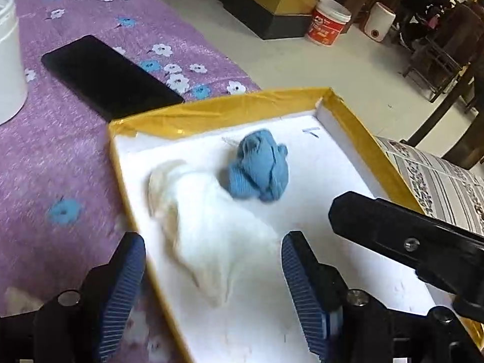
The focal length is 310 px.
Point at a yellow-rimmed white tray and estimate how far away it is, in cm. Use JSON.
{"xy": [218, 111], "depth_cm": 26.7}
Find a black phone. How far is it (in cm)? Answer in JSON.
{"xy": [108, 78], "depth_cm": 30.0}
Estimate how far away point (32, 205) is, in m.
0.206
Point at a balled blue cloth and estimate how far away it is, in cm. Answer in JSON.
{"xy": [259, 171], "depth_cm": 22.7}
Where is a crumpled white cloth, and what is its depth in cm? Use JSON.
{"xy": [208, 231], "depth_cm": 20.6}
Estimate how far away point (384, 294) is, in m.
0.221
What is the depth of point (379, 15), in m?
2.699
